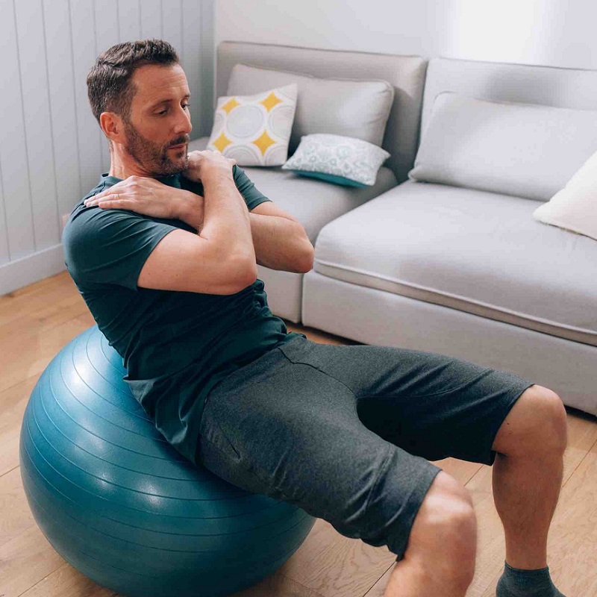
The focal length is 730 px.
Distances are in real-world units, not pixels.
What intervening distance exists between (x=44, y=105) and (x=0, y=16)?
38 centimetres

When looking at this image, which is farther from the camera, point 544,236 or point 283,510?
point 544,236

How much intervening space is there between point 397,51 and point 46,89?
4.92 feet

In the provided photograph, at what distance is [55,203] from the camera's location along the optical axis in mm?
3102

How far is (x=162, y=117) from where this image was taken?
1463 millimetres

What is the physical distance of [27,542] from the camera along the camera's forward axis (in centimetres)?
173

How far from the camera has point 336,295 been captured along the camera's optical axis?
257cm

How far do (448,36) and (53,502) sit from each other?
2500mm

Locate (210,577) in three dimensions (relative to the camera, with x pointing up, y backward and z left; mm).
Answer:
(-552, -1443, 173)

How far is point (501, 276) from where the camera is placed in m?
2.23

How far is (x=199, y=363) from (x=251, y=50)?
2411 millimetres

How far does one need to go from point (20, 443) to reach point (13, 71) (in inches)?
67.0

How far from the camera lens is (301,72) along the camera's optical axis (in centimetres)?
334

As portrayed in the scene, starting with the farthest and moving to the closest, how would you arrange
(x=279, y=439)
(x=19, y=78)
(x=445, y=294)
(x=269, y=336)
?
(x=19, y=78) → (x=445, y=294) → (x=269, y=336) → (x=279, y=439)

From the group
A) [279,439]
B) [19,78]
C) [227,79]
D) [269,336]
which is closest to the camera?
[279,439]

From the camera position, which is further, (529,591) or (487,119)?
(487,119)

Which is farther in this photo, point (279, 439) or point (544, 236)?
point (544, 236)

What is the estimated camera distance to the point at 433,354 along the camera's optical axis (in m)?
1.51

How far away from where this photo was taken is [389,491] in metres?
1.16

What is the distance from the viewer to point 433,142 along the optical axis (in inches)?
114

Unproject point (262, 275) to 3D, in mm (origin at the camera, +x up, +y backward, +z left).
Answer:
(84, -2711, 134)

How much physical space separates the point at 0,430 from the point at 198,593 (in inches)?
37.1

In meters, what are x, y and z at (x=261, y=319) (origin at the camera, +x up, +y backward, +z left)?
(-0.04, -1.54, 0.08)
